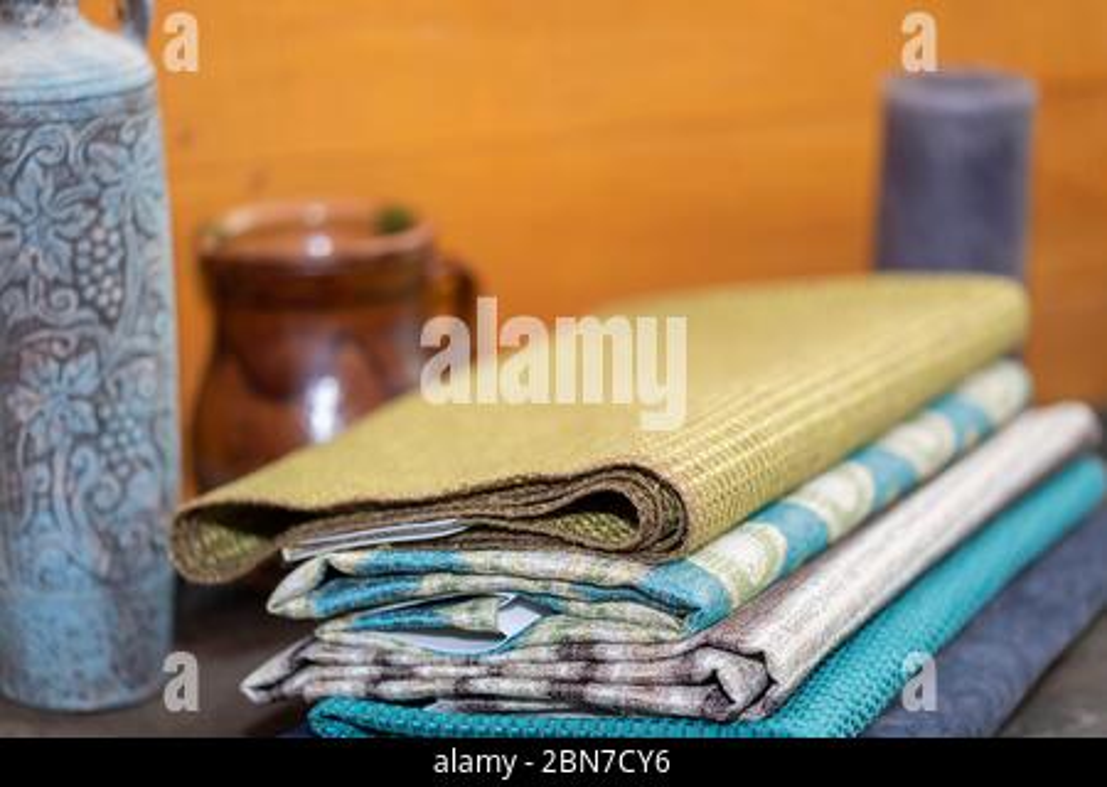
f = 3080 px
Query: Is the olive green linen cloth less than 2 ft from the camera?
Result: No
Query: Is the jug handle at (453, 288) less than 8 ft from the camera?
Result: Yes
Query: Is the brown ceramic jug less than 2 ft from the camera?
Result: No
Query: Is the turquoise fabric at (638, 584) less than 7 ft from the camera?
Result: Yes
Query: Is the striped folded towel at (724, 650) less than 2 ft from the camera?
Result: No
